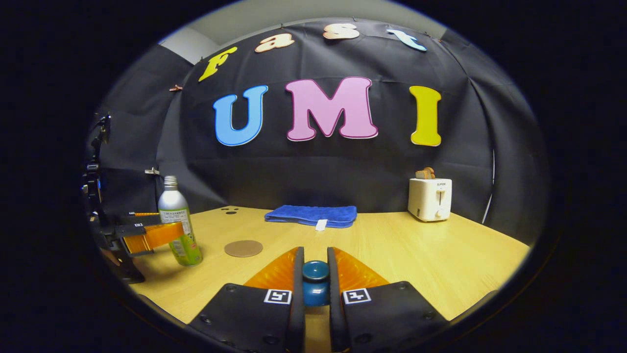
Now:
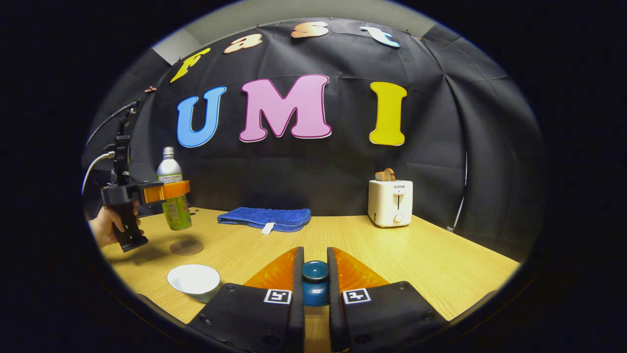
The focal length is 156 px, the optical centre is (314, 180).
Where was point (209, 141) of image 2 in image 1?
[254, 140]
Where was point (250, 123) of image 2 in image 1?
[297, 123]
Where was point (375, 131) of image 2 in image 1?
[416, 132]
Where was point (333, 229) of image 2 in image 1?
[381, 225]
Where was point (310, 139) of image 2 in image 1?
[358, 140]
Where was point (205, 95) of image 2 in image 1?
[245, 93]
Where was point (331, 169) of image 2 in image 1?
[377, 168]
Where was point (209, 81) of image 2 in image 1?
[246, 80]
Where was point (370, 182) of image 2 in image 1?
[411, 180]
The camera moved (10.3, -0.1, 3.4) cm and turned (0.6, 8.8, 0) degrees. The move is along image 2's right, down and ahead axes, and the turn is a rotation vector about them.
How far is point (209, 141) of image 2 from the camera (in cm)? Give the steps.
Same point in image 1: (254, 140)
Lens distortion: too large to triangulate
Depth ≈ 60.0 cm
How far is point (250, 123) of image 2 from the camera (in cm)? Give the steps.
Same point in image 1: (297, 123)
Lens distortion: too large to triangulate
Depth ≈ 58.8 cm
